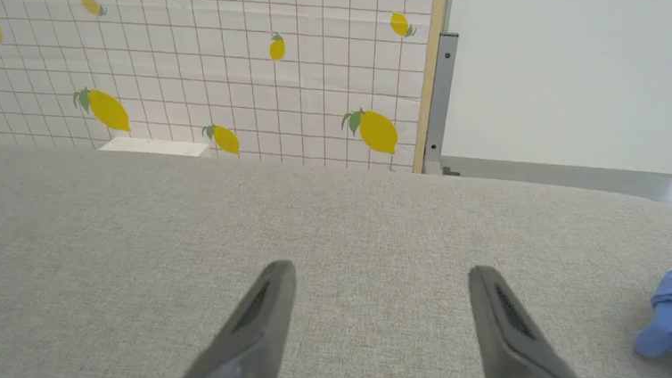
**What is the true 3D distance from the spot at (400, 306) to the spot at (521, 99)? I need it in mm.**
About 890 mm.

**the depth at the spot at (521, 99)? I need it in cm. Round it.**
About 102 cm.

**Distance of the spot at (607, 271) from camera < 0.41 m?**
Yep.

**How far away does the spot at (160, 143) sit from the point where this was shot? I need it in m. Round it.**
About 1.01 m.

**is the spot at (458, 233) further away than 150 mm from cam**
Yep.

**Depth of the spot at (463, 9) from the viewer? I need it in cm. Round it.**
About 95 cm.

